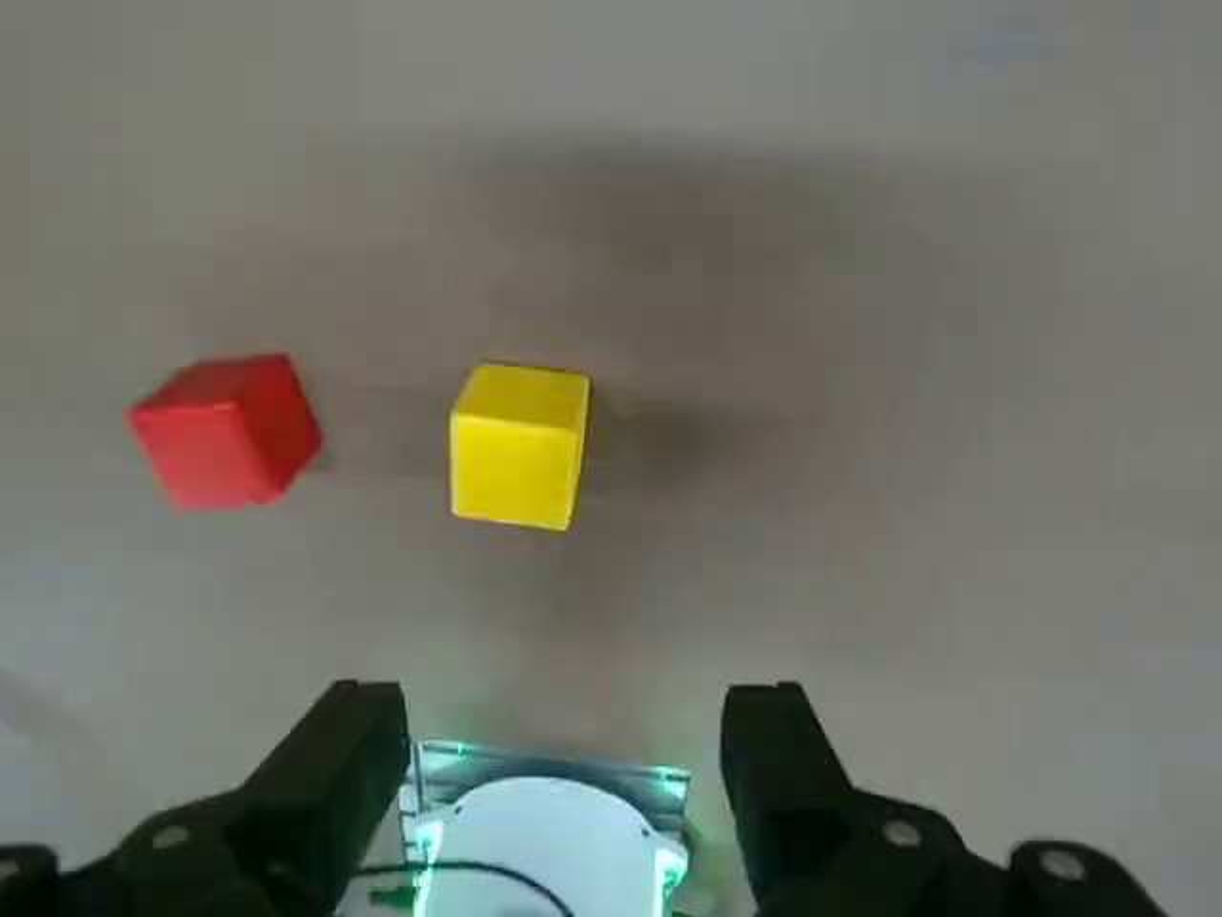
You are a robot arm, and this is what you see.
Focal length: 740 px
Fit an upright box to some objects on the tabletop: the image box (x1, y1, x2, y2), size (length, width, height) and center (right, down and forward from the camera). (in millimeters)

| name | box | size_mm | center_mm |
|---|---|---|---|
| yellow cube | [449, 363, 590, 531] | [51, 48, 53] | [-36, -9, 310] |
| red cube | [128, 353, 321, 510] | [49, 48, 51] | [-161, -15, 319] |

